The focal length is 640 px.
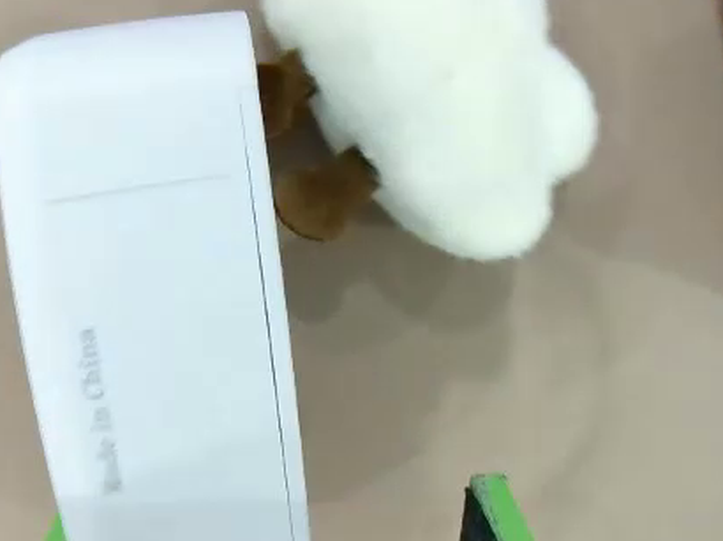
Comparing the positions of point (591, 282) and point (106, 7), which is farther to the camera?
point (591, 282)

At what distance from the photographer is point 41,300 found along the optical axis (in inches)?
3.88

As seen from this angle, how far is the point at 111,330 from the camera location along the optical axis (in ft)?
0.332

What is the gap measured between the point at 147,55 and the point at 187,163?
0.80 inches

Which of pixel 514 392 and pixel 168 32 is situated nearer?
pixel 168 32

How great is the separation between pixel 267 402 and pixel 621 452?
5.91 inches

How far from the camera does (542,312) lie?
193 millimetres

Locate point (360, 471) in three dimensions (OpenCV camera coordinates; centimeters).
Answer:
(0.0, 6.1, 18.8)

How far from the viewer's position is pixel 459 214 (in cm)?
14.6

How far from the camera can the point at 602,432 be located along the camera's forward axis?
0.202m

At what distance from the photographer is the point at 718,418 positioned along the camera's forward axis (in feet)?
0.695

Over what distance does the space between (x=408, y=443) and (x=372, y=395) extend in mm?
20

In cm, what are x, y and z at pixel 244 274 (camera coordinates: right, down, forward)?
(-1.9, 0.0, 10.5)

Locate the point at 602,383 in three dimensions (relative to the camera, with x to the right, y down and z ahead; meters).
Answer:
(0.080, 0.036, 0.200)

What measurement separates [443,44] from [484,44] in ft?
0.035

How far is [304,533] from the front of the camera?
113 mm

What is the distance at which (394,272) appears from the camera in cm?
18.3

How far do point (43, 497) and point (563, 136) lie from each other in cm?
18.2

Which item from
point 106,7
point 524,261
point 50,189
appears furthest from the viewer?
point 524,261

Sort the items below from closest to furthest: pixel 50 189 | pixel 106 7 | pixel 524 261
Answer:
pixel 50 189, pixel 106 7, pixel 524 261

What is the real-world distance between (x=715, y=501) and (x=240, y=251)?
0.218m

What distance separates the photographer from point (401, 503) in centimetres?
19.2
